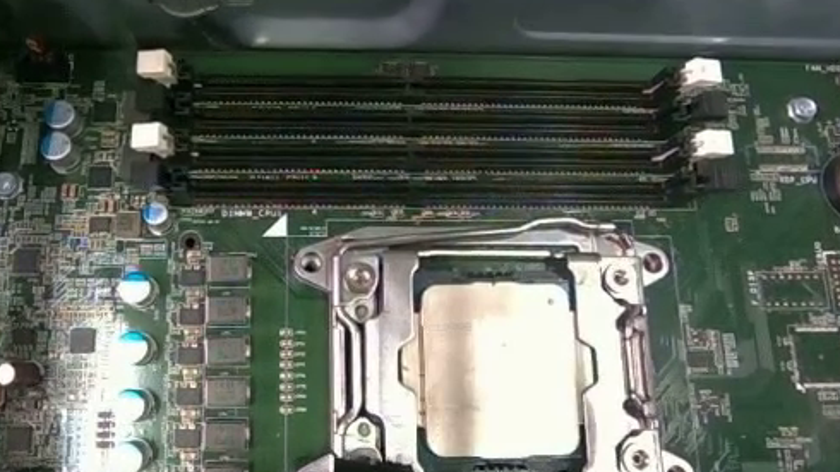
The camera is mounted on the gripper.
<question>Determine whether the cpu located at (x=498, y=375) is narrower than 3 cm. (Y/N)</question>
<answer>N</answer>
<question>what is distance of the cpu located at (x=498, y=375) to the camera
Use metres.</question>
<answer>0.172</answer>
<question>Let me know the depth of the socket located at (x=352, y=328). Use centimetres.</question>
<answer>17.6</answer>
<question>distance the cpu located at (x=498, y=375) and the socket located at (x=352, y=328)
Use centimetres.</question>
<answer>3.9</answer>
